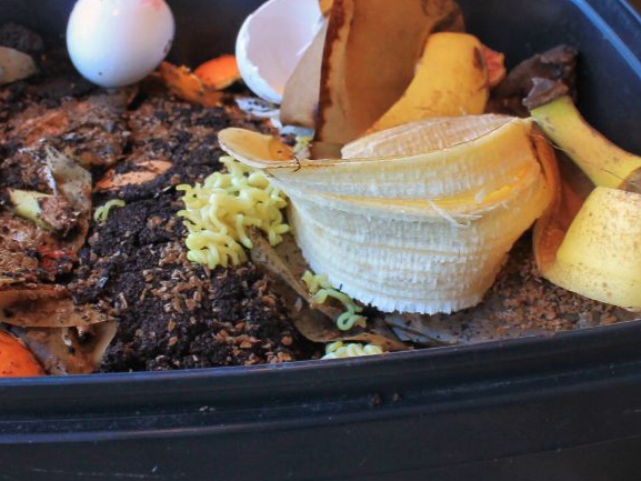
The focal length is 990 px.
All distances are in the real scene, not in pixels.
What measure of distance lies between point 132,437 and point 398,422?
82 mm

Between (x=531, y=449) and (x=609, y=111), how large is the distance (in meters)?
0.25

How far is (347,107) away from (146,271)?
0.45ft

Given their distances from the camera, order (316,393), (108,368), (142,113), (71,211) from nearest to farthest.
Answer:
(316,393), (108,368), (71,211), (142,113)

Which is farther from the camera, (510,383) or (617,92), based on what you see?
(617,92)

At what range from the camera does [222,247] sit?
0.45 m

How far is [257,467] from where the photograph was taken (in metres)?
0.31

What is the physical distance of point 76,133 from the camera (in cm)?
54

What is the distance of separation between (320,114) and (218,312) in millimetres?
132

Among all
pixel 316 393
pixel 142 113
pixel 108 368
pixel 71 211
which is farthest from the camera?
pixel 142 113

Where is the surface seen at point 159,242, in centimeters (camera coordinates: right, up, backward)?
(-7, 0, -46)

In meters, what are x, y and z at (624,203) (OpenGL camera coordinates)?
(0.12, 0.02, -0.41)

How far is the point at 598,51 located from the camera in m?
0.54

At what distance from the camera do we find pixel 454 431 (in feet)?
1.05

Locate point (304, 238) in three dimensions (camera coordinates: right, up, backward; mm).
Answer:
(-7, 1, -443)

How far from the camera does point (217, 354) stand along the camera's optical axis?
1.33 feet

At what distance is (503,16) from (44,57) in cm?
28

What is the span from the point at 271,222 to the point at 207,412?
17 centimetres

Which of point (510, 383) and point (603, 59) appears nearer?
point (510, 383)

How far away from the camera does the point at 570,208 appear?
0.47m

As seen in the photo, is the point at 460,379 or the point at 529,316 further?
the point at 529,316

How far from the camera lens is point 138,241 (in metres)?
0.46

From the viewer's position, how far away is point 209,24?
2.02ft
